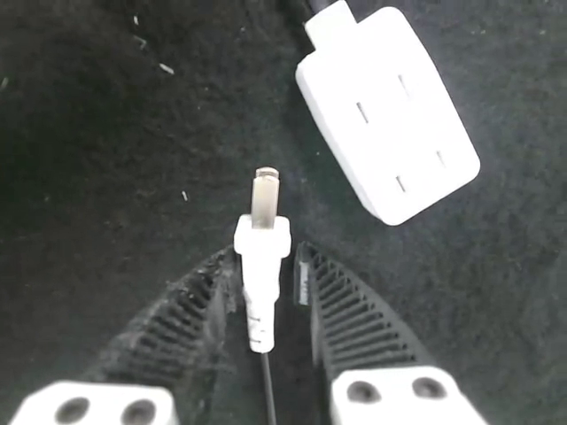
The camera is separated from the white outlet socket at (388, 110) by 9.7cm.
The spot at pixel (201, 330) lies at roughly 9.0cm from the camera.
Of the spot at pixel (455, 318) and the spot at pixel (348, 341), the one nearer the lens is the spot at pixel (348, 341).
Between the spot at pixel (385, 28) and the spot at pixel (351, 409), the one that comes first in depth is the spot at pixel (351, 409).
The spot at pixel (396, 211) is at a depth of 10.2cm.
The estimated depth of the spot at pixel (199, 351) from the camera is 8.5cm.
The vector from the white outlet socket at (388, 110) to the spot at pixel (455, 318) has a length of 7.5cm.
